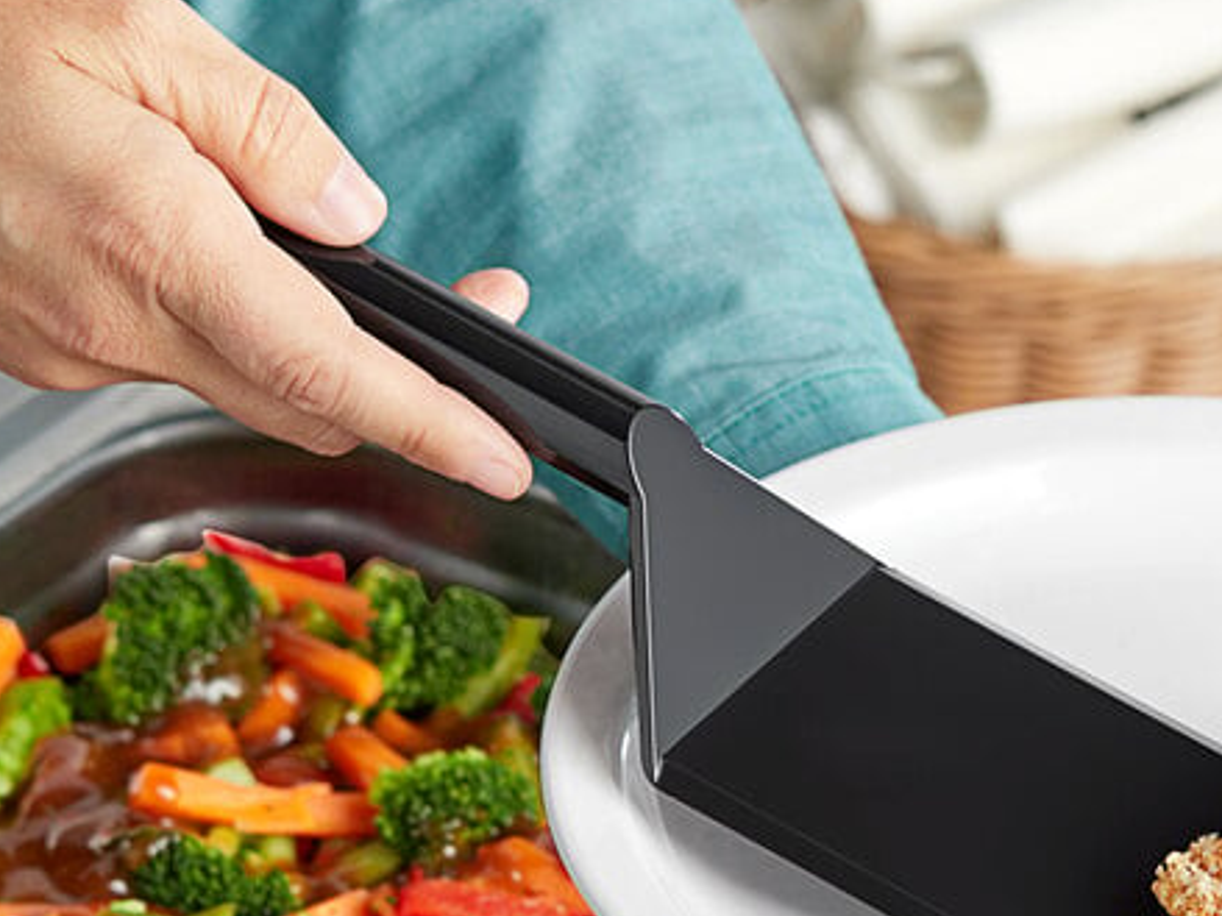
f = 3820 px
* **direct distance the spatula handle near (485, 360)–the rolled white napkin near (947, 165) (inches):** 16
